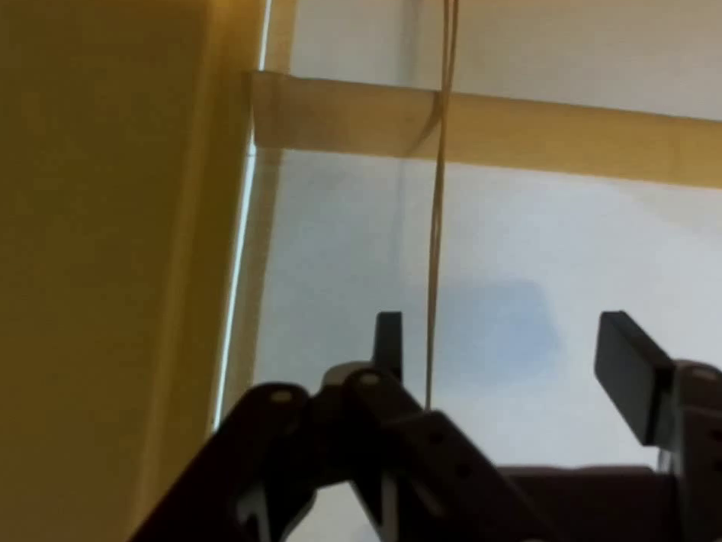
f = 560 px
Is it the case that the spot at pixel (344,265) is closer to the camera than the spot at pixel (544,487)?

Nope.

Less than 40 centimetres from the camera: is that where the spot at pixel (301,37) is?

Yep.

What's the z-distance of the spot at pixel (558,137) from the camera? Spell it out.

Eighteen centimetres.

